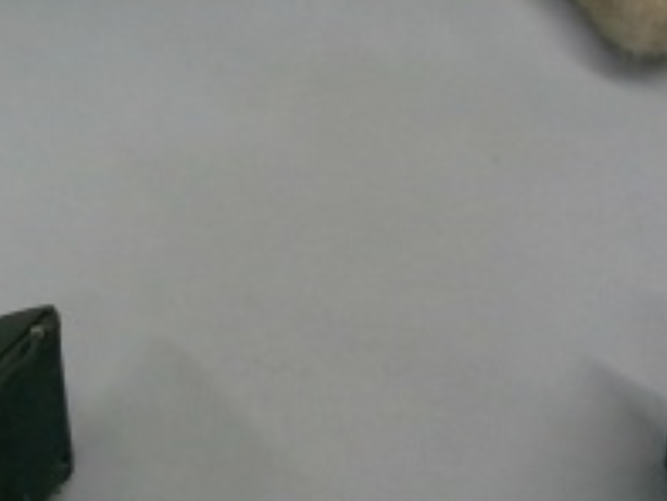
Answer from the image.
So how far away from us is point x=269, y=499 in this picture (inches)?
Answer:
3.8 inches
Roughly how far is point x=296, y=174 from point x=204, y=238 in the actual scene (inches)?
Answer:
0.8 inches
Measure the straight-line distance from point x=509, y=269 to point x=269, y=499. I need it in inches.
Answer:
2.0 inches
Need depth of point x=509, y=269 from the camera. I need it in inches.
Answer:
4.6 inches
